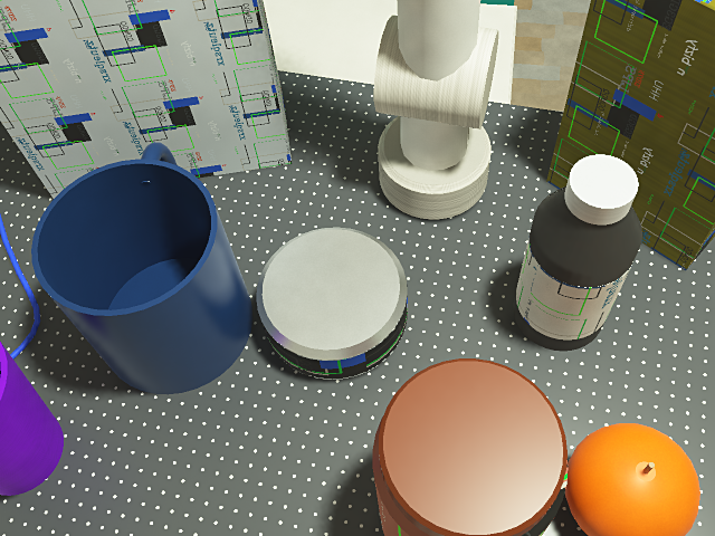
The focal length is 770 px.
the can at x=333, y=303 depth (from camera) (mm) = 425
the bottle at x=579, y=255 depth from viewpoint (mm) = 361
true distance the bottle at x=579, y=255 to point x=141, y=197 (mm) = 235
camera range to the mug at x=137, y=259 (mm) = 470
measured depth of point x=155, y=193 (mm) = 424
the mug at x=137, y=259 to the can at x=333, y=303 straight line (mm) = 131
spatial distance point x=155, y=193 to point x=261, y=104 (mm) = 90
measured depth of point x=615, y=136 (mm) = 426
